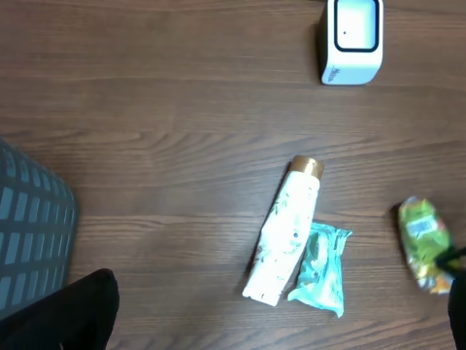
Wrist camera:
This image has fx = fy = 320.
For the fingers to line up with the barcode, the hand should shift 20 cm right.
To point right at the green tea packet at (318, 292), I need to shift 5 cm right and 26 cm down.
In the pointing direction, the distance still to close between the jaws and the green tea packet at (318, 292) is 24 cm.
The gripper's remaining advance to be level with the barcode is 30 cm.
